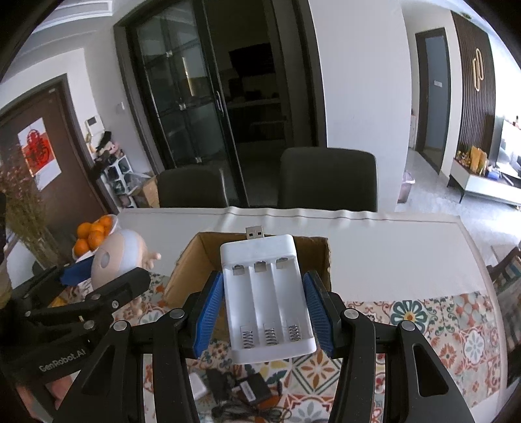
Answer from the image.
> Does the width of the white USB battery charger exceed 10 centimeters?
No.
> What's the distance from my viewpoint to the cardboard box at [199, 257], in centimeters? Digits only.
36.8
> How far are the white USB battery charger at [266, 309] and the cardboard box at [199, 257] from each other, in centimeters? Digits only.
29.3
